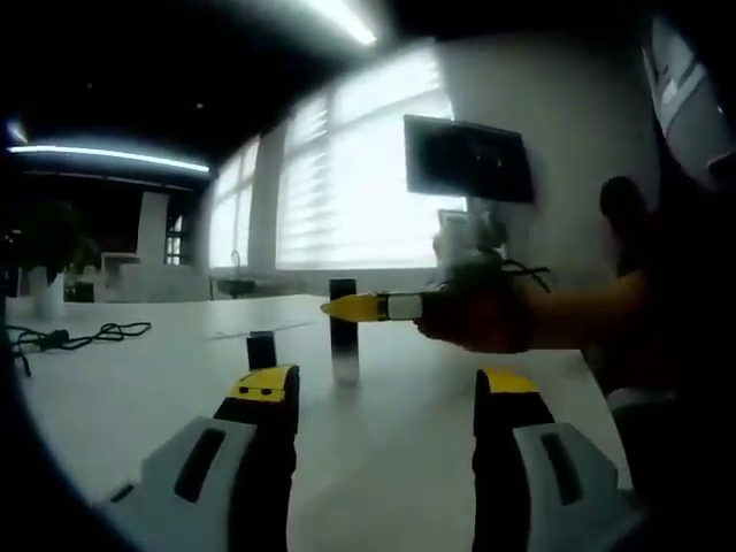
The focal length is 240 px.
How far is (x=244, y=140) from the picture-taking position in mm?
2971

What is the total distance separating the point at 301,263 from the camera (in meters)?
2.03

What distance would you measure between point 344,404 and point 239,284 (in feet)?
6.81

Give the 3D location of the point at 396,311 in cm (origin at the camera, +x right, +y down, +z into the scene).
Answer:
(1.9, 4.1, 22.3)

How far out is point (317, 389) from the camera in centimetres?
25.6

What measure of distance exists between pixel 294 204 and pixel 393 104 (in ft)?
4.06

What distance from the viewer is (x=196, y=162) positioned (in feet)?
9.71

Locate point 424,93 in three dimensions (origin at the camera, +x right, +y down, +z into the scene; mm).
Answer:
(348, -1235, 1398)

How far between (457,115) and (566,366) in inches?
59.39

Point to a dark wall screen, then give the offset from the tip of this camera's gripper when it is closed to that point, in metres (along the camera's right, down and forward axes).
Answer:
(467, 158), offset (0.406, -0.531, 0.825)

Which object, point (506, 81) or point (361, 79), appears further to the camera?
point (361, 79)

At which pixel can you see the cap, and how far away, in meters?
(261, 349), 0.165 meters

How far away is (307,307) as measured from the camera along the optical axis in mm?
879

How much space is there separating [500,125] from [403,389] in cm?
143.8

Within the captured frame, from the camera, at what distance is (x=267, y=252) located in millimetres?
2366

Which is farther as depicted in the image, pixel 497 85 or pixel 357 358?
pixel 497 85

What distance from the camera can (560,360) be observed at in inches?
10.32

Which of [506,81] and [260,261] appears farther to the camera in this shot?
[260,261]

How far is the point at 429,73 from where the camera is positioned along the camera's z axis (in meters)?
1.37
